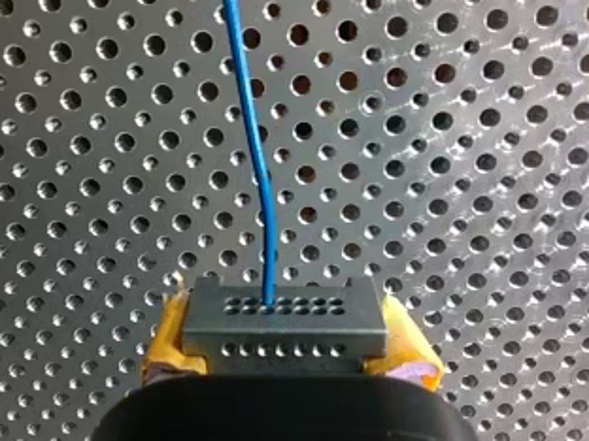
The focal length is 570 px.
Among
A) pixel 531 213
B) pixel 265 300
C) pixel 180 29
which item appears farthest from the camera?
pixel 531 213

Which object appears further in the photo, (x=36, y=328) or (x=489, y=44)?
(x=36, y=328)

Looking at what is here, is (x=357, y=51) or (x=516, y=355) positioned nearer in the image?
(x=357, y=51)

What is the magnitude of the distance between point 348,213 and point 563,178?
9.7 centimetres

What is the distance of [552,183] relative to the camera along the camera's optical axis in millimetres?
265

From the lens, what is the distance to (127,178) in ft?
0.855

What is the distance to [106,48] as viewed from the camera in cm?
24.4

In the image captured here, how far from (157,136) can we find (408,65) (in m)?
0.113

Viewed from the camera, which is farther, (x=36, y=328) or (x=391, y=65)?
(x=36, y=328)

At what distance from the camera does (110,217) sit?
268 millimetres

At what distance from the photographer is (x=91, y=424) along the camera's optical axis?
1.032ft

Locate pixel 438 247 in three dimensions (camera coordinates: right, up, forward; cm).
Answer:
(7.0, -1.3, 27.9)

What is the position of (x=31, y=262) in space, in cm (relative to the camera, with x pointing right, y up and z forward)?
(-13.0, -2.1, 27.6)

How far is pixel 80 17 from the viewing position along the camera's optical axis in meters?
0.235

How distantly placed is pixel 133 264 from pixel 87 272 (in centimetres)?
2.3

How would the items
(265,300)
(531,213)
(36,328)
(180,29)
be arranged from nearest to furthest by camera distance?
(265,300)
(180,29)
(531,213)
(36,328)

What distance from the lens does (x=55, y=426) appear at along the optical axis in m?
0.315

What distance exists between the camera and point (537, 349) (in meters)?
0.297

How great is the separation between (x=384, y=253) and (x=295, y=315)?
0.543 feet

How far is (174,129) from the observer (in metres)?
0.252

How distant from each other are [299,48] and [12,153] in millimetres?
137

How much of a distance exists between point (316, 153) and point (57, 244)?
5.21 inches

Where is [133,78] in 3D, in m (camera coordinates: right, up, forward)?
(-0.070, 0.061, 0.245)
